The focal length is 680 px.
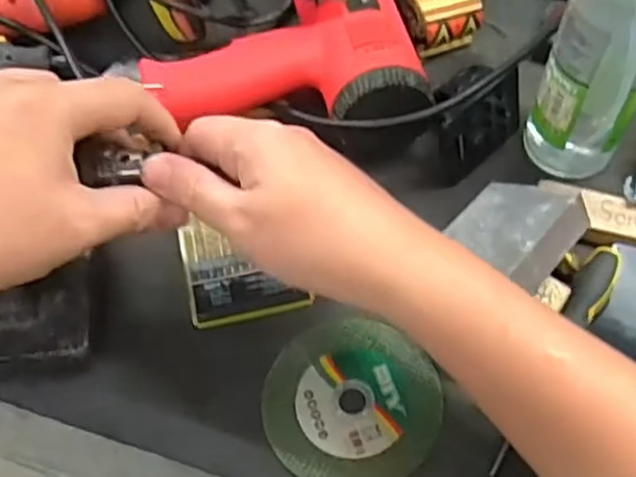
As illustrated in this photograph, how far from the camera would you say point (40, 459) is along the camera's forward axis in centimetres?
112.7

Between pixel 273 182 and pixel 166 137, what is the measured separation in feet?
0.251

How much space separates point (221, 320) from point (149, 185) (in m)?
0.102

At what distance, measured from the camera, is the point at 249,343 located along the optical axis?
418 mm

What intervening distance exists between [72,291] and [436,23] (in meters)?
0.324

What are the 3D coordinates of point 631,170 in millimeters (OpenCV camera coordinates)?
(223, -49, 476)

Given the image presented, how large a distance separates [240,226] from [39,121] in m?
0.099

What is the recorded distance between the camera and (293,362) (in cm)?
41.2

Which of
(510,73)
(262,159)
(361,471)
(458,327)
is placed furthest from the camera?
(510,73)

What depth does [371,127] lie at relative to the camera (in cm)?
45.9

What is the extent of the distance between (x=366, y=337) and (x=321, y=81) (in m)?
0.179

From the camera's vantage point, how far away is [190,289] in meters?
0.432

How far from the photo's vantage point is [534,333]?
0.307 m

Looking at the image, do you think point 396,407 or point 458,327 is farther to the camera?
point 396,407

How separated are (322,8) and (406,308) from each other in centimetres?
25.7

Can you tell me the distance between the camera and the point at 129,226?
352 mm

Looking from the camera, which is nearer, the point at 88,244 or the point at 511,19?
the point at 88,244

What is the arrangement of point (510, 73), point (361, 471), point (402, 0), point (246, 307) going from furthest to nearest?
1. point (402, 0)
2. point (510, 73)
3. point (246, 307)
4. point (361, 471)

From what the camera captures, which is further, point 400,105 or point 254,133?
point 400,105

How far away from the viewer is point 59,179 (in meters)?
0.316

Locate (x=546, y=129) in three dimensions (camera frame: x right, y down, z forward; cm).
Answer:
(15.6, -7.4, 46.1)

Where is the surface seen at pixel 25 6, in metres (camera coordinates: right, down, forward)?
(-0.210, -0.167, 0.523)

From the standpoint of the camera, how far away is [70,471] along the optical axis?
1116 millimetres
